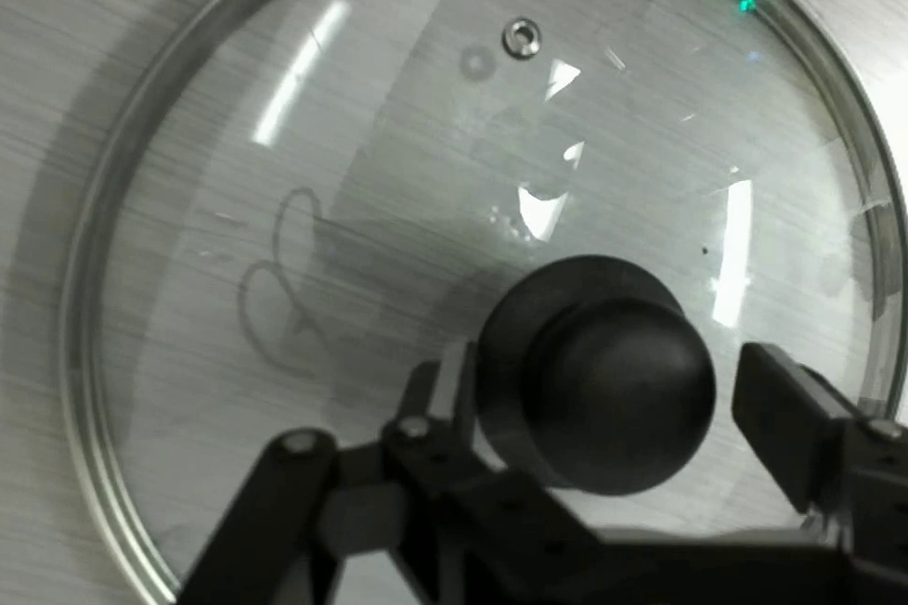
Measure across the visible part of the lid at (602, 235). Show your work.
Physical size ≈ 24.2 cm
Opposite edges: (63, 310), (898, 195)
Size in the image = √((898 - 63)² + (310 - 195)²) = 843 px
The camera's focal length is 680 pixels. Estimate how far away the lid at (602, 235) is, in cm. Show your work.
Depth = focal length × physical size / size in the image = 680 × 24.2 / 843 = 19.5 cm
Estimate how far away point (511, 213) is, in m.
0.193
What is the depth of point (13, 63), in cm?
15.8
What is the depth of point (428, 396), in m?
0.137
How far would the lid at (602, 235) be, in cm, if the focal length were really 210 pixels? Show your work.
Depth = focal length × physical size / size in the image = 210 × 24.2 / 843 = 6.0 cm
